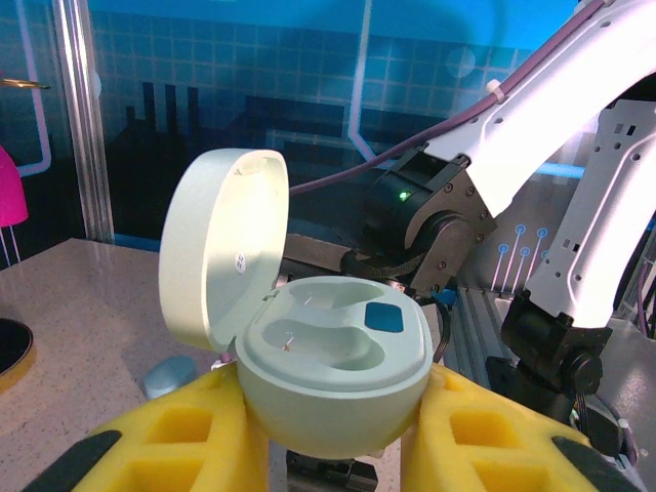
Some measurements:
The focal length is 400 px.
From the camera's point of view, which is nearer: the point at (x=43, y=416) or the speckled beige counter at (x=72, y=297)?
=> the point at (x=43, y=416)
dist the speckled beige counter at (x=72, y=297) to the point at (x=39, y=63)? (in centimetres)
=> 39.2 cm
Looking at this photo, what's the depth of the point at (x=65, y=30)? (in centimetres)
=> 66.3 cm
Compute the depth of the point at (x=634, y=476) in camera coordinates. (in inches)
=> 15.6 in
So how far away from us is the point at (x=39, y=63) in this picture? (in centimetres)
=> 64.7 cm
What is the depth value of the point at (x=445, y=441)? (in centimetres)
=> 6.3 cm
